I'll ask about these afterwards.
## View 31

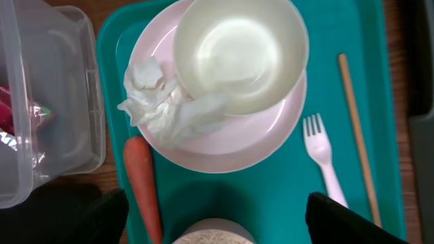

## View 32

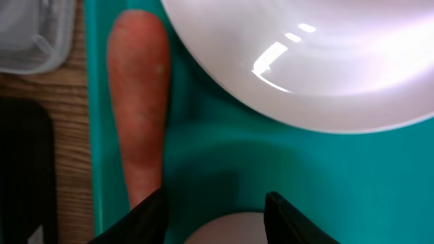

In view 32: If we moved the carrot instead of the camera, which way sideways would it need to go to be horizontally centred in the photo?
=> right
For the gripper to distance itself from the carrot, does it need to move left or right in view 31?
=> right
